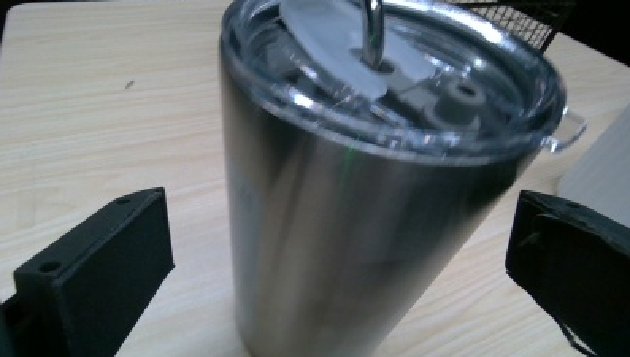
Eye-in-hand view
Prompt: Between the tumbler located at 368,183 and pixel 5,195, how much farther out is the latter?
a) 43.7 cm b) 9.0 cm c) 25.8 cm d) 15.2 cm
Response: d

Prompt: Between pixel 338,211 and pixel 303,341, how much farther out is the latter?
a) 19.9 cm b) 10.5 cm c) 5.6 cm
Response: c

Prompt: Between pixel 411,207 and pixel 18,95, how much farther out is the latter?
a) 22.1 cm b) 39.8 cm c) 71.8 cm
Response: a

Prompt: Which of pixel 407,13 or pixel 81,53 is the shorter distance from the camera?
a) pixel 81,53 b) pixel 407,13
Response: b

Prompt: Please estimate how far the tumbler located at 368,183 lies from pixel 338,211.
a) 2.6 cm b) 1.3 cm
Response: b

